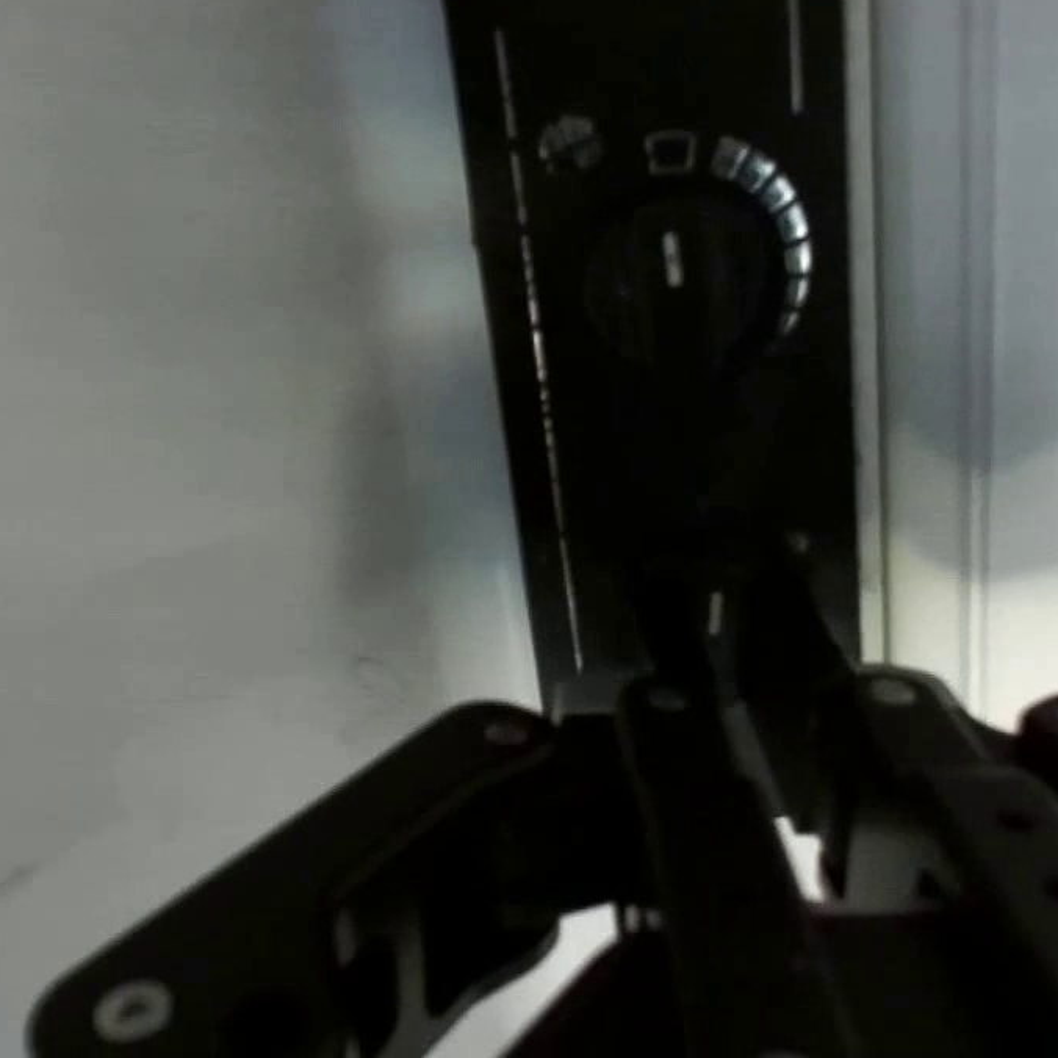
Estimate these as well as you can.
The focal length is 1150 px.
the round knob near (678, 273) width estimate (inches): 1.0
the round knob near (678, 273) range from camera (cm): 15.0
